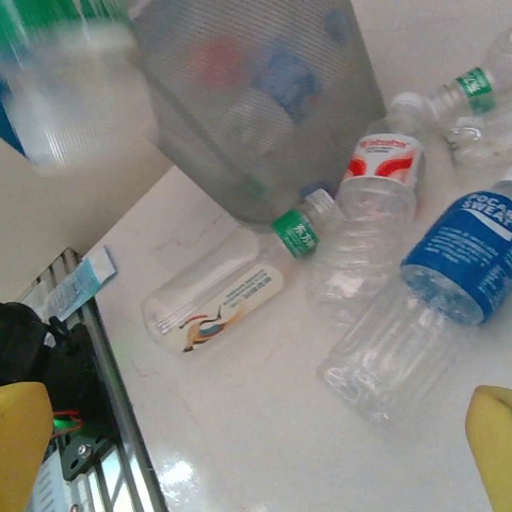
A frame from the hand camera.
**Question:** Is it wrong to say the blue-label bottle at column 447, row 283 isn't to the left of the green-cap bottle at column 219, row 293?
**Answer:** No.

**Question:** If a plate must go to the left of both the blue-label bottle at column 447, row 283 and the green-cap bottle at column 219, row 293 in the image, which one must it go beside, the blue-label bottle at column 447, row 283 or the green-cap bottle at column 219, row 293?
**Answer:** The green-cap bottle.

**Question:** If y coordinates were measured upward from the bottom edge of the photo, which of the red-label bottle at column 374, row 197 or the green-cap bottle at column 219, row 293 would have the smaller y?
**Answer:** The green-cap bottle.

